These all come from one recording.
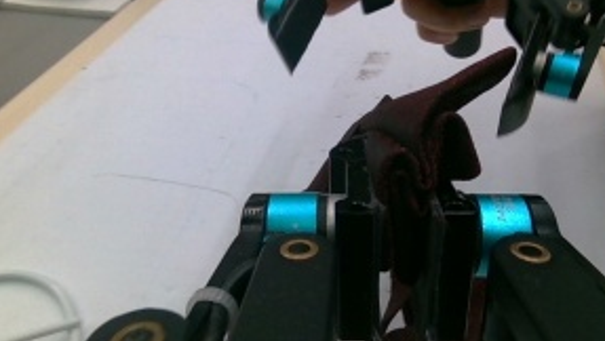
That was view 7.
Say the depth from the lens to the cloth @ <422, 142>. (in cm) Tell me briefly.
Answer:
That's 9.6 centimetres.
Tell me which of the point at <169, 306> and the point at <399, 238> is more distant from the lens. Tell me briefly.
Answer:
Farther: the point at <169, 306>
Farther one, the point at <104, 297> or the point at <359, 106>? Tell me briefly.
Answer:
The point at <359, 106> lies farther out.
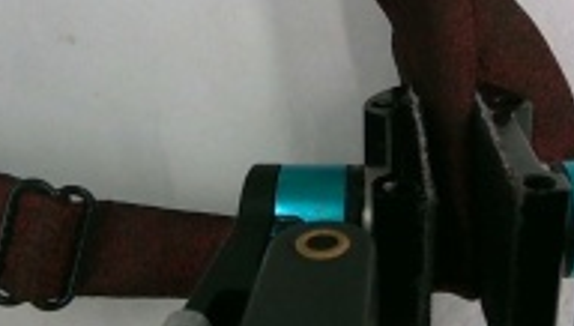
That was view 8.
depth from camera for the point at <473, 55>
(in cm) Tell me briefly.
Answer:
Roughly 8.6 centimetres.
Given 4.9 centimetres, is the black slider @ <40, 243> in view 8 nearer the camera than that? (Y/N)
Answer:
N
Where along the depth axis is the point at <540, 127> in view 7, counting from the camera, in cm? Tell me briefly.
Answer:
35.3 centimetres from the camera.
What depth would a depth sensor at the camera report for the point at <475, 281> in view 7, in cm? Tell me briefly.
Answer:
Close to 8.2 centimetres.
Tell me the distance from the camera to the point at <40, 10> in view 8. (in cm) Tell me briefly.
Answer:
About 12.6 centimetres from the camera.
